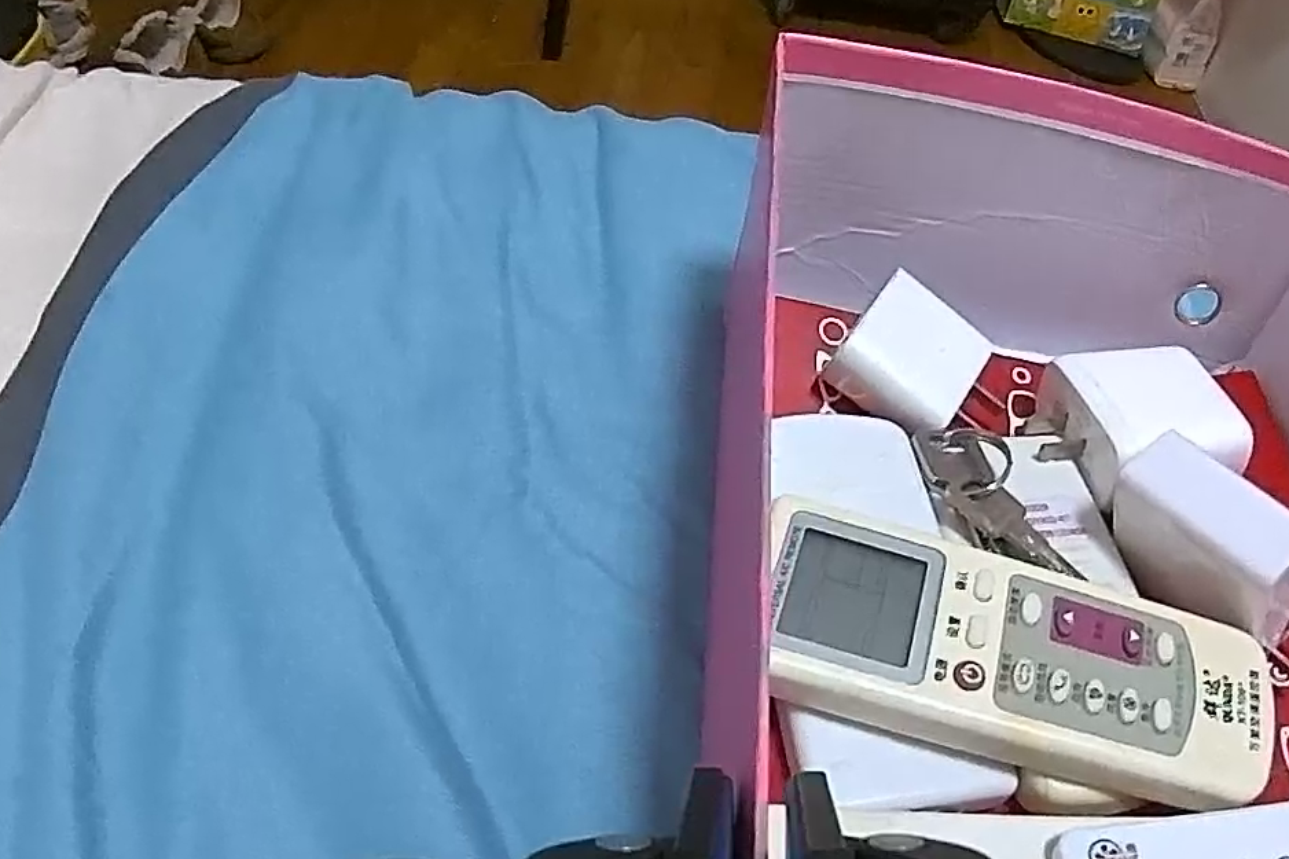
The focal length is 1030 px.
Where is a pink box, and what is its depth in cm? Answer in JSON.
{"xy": [1062, 212], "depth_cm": 31.3}
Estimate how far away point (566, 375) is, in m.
0.319
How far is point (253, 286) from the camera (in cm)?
32.0
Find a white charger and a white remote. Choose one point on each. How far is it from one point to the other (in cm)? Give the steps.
White charger: pixel (910, 362), depth ~ 30.6 cm
White remote: pixel (893, 628), depth ~ 24.3 cm
Offset in the image plane ~ 7.7 cm
Depth offset = 30.6 - 24.3 = 6.3 cm
Distance = sqrt(offset in the image plane**2 + depth offset**2) = sqrt(7.7**2 + 6.3**2) = 9.9 cm
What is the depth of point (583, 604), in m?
0.274
